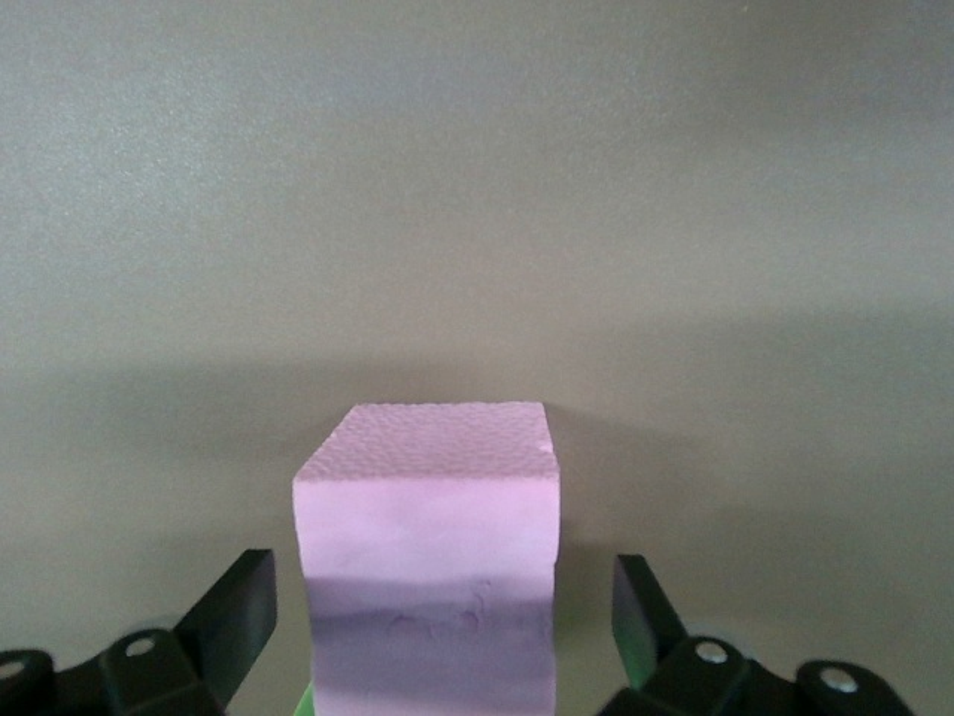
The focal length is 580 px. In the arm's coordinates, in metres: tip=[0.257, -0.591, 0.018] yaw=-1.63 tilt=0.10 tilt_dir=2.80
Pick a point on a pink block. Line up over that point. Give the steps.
Pink block: pixel (430, 492)
Going straight down, the gripper lands at: (445, 583)
Error right in the picture ~ 0.001 m
Error up in the picture ~ 0.040 m
Picture right, in the arm's axes = (cos(yaw), sin(yaw)) = (cos(-1.63), sin(-1.63)) = (-0.059, -0.998)
Picture up, in the arm's axes = (-sin(yaw), cos(yaw)) = (0.998, -0.059)
Move = error right * picture right + error up * picture up = 0.001 * (-0.059, -0.998) + 0.040 * (0.998, -0.059) = (0.040, -0.003) m
Target = tip + move = (0.257, -0.591) + (0.040, -0.003) = (0.297, -0.594) m
Length of the move = sqrt(0.040**2 + (-0.003)**2) = 0.040 m
Already lined up (within 0.02 m)? 0.040 >= 0.02, so no
